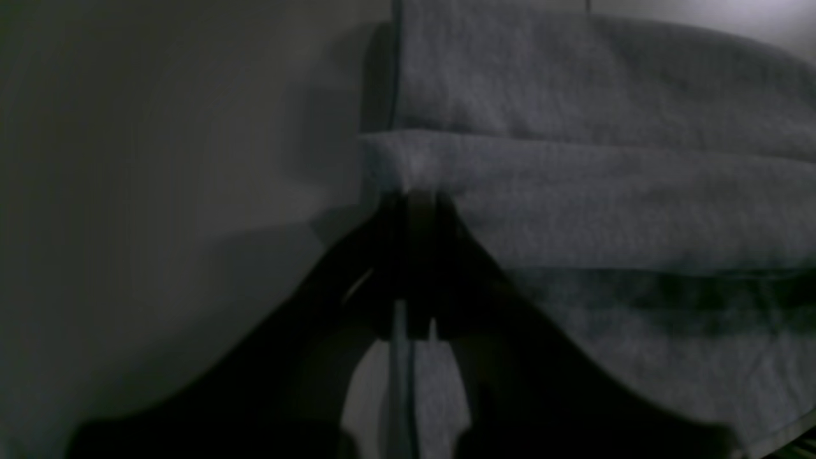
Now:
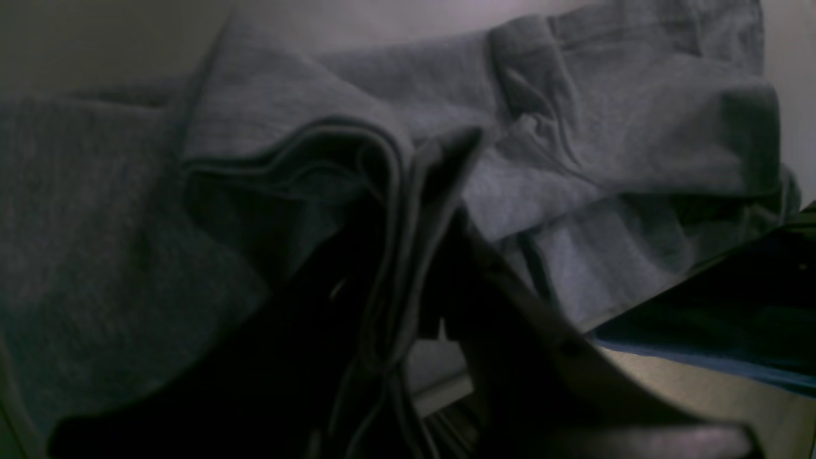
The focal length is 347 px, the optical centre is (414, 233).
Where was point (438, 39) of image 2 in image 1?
out of view
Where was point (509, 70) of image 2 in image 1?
out of view
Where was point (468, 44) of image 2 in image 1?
out of view
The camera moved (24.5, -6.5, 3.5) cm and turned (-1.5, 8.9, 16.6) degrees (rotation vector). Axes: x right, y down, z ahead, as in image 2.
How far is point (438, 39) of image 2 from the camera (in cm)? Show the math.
Same point in image 1: out of view, so can't triangulate
Estimated depth ≈ 21.8 cm
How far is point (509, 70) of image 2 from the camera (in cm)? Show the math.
Same point in image 1: out of view, so can't triangulate
Estimated depth ≈ 22.7 cm
